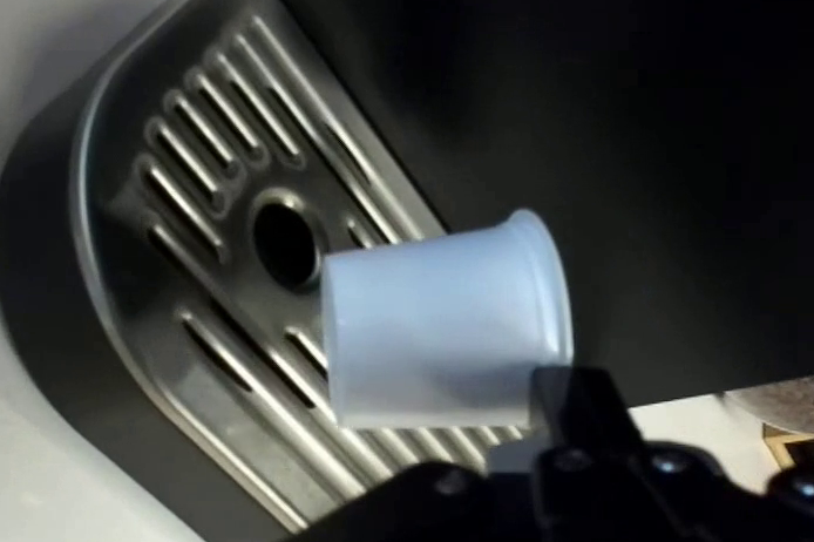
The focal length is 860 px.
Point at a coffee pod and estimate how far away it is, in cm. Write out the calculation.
Pixel: (439, 327)
Opposite edges: (323, 342), (570, 313)
Span in pixels = √((570 - 323)² + (342 - 313)²) = 249 px
Physical span ≈ 5.0 cm
Distance = focal length × physical span / span in pixels = 860 × 5.0 / 249 = 17.3 cm
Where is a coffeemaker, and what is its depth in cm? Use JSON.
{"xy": [210, 276], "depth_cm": 20.1}
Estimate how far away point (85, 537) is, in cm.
20.7
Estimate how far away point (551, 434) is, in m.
0.142
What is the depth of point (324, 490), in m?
0.214
